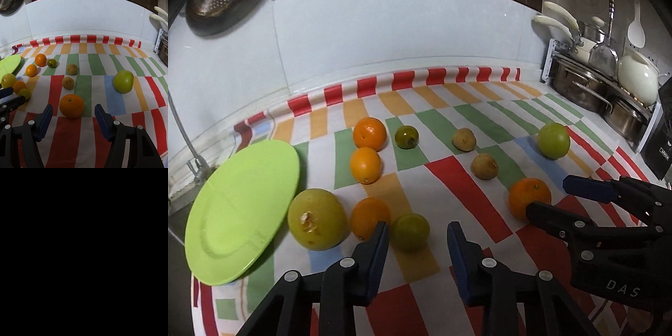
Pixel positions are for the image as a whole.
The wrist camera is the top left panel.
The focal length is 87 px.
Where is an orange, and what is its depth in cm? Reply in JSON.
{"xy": [72, 105], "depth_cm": 12.9}
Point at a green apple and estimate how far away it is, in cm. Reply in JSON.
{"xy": [123, 82], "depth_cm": 14.8}
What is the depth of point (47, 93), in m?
0.186
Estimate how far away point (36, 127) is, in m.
0.068
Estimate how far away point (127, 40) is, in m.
0.329
